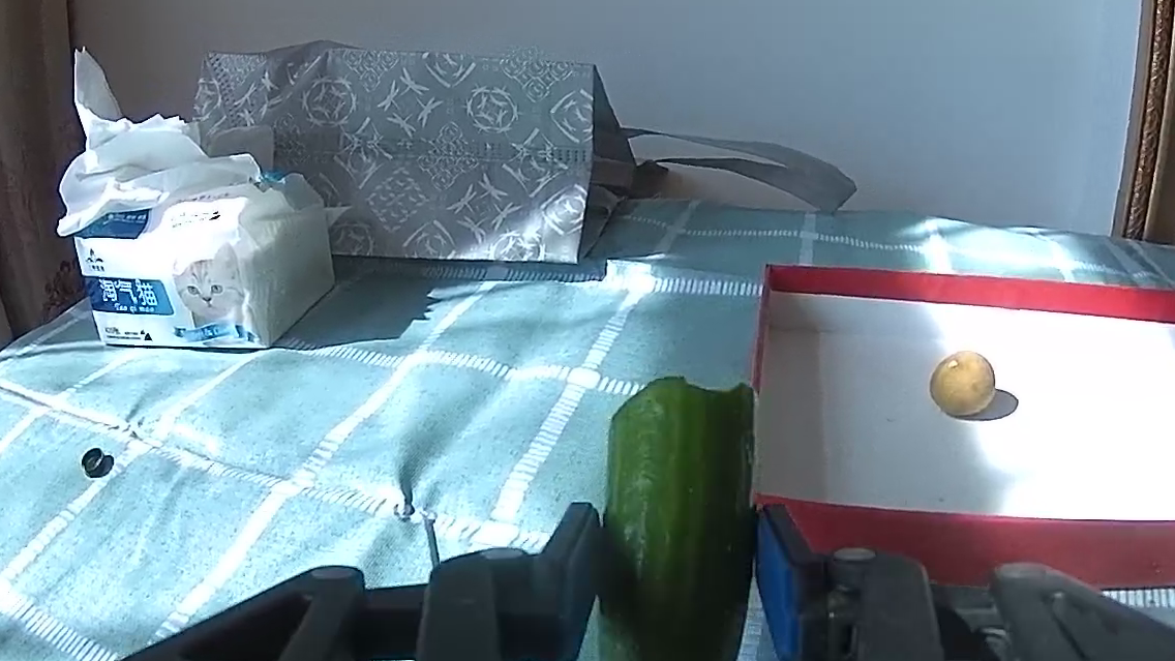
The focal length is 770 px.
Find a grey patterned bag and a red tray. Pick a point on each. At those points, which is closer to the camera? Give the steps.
Grey patterned bag: pixel (417, 162), depth: about 44.4 cm
Red tray: pixel (1100, 556), depth: about 21.0 cm
Depths: 21.0 < 44.4
Closer: red tray
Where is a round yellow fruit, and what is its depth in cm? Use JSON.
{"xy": [962, 385], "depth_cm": 30.0}
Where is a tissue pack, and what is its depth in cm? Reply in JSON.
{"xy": [200, 276], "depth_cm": 33.5}
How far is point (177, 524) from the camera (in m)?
0.239
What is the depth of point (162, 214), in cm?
34.0
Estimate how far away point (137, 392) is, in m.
0.316
